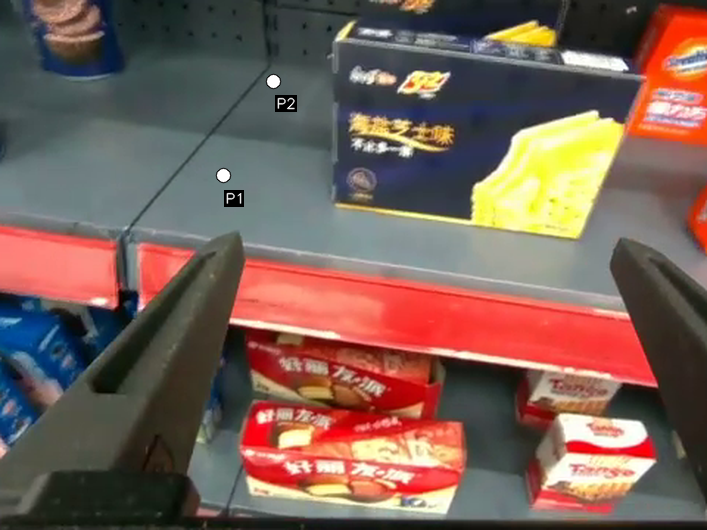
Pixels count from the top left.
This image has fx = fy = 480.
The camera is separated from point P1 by 0.348 meters.
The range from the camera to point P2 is 0.471 meters.
